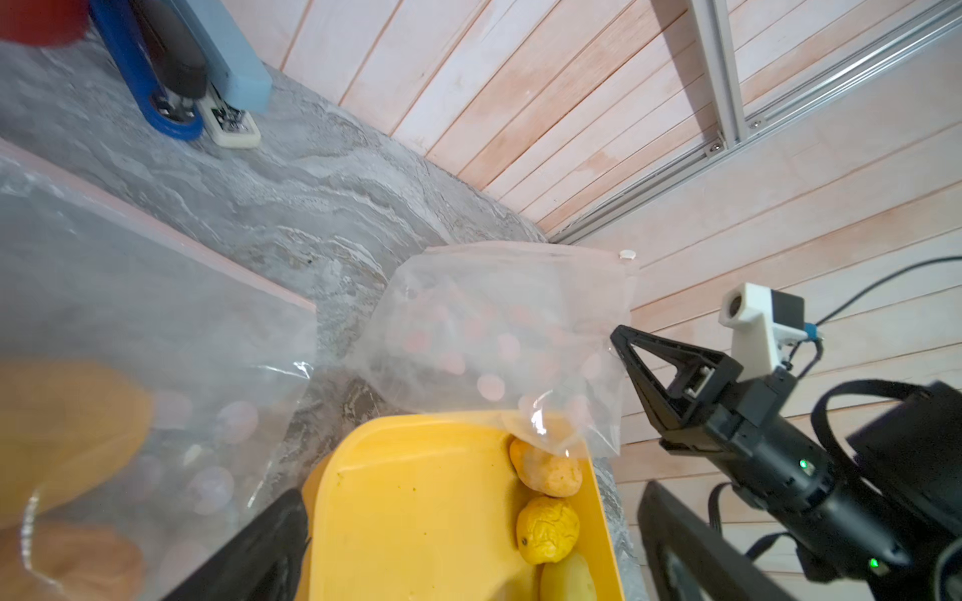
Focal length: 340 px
**Question:** In the image, should the plastic bag at (158, 349) move up or down to reach the yellow tray at (416, 497)?
**Answer:** Down.

**Question:** Which way must the plastic bag at (158, 349) move, left or right in the image, to line up with the gripper?
**Answer:** Right.

**Question:** Quick question: if the gripper goes left, does it move toward the yellow tray at (416, 497)?
**Answer:** Yes.

